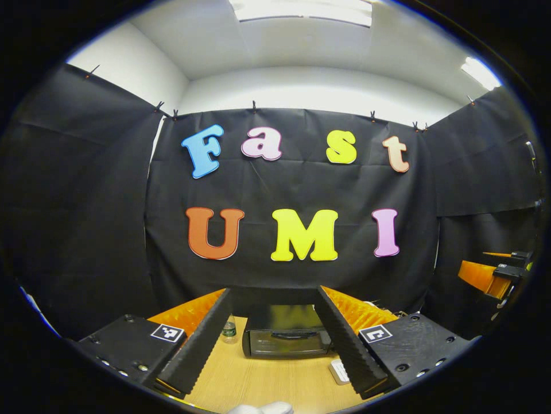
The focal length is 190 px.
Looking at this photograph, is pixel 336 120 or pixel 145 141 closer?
pixel 145 141

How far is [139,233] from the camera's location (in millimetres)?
760

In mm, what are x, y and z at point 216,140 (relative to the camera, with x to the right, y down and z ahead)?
(-326, -423, 920)

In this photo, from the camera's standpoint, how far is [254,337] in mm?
392

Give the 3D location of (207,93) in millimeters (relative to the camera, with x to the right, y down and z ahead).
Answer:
(-550, -1045, 1138)

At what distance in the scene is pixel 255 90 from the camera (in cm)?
111.9

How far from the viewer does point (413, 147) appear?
0.845 metres

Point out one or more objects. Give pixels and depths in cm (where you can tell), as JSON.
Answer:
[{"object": "black oven", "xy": [285, 334], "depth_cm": 39.4}, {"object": "wooden table", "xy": [268, 382]}]

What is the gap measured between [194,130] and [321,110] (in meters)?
0.776

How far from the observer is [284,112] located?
0.944 m

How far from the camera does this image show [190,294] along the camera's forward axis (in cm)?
80.4

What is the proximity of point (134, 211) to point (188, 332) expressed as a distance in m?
0.952

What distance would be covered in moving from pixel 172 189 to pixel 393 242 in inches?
48.65

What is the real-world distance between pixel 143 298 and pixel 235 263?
60.8 cm

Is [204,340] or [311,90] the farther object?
[311,90]

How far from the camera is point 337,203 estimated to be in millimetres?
894

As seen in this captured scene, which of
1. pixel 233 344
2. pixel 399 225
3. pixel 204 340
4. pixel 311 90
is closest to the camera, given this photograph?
pixel 204 340

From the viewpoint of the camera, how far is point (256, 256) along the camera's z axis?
0.844 metres
